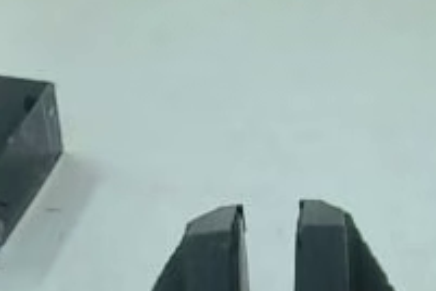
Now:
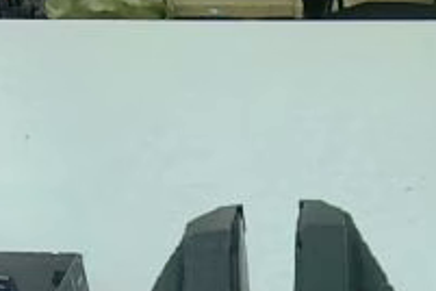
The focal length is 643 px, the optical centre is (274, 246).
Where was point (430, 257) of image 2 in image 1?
[419, 88]
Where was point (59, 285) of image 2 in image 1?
[30, 111]
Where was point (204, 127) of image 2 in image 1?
out of view
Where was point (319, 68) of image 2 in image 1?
out of view
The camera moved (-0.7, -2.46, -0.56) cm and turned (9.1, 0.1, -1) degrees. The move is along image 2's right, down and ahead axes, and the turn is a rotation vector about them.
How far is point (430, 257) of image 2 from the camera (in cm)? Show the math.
Match in image 1: (419, 88)
Lens distortion: small
With the camera's turn undone = (419, 88) rotated by (-9.1, -0.1, 1) degrees = (416, 196)
Parallax in y = 196 - 257 = -61 px
Pixels from centre = 196 - 246 = -50 px
Depth = (focal length × move down - pixels from centre × move ahead) / parallax = (643 × (-2.46) - (-50) × (-0.56)) / (-61) = (-1581.78 - 28) / (-61) = -1609.78 / (-61) = 26.4 cm
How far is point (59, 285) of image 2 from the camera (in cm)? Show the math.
Match in image 1: (30, 111)
Lens distortion: small
With the camera's turn undone = (30, 111) rotated by (-9.1, -0.1, 1) degrees = (35, 211)
Parallax in y = 211 - 285 = -74 px
Pixels from centre = 211 - 246 = -35 px
Depth = (focal length × move down - pixels from centre × move ahead) / parallax = (643 × (-2.46) - (-35) × (-0.56)) / (-74) = (-1581.78 - 19.6) / (-74) = -1601.38 / (-74) = 21.6 cm
